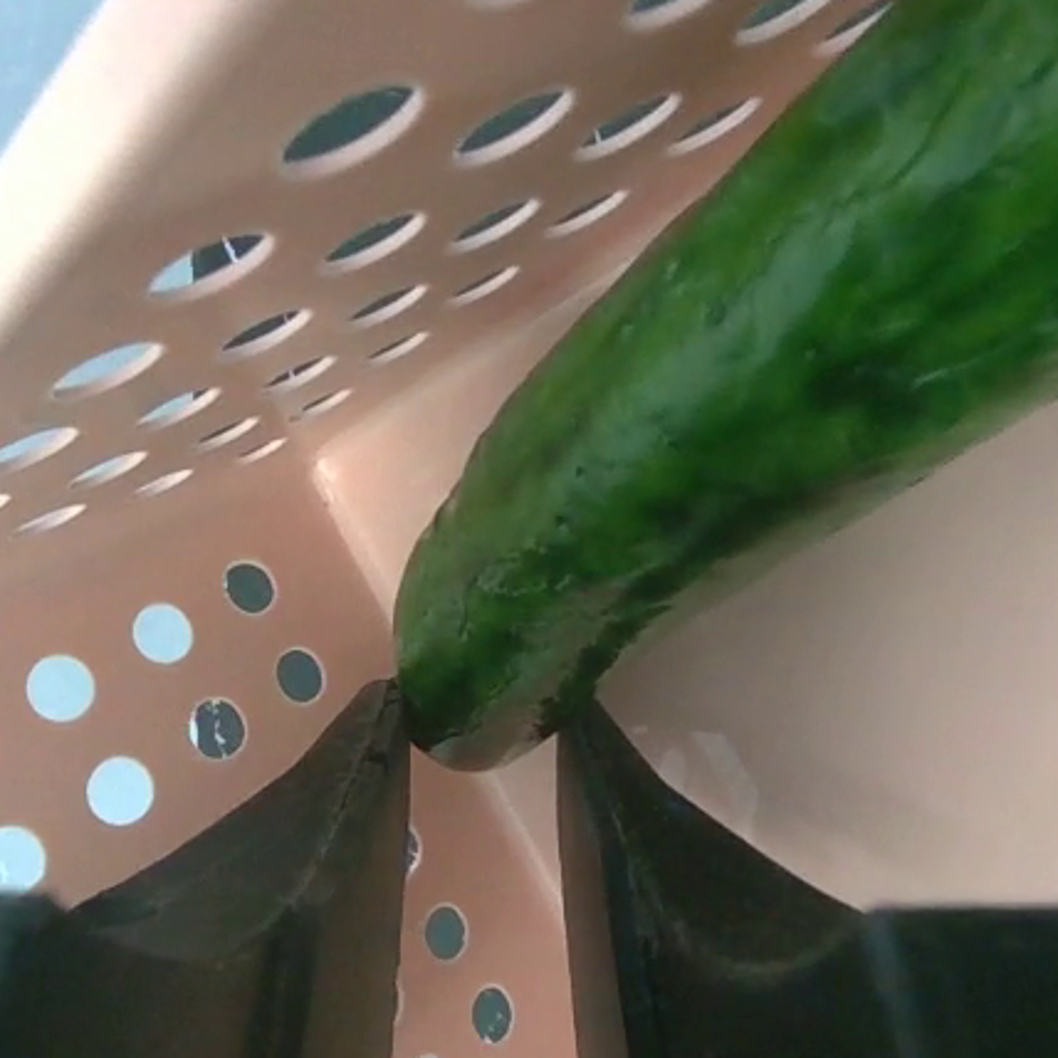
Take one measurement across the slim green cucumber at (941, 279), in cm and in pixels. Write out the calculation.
Actual size ≈ 2.7 cm
Edge pixels: (820, 76), (1021, 412)
Apparent size = √((1021 − 820)² + (412 − 76)²) = 392 px
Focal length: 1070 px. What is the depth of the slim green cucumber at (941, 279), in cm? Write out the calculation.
Distance from the camera = focal length × actual size ÷ apparent size = 1070 × 2.7 ÷ 392 = 7.4 cm
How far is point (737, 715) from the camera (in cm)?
13.9
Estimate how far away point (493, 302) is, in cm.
11.9
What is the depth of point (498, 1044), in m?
0.15
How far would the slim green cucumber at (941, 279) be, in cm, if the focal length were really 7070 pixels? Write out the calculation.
Distance from the camera = focal length × actual size ÷ apparent size = 7070 × 2.7 ÷ 392 = 48.7 cm
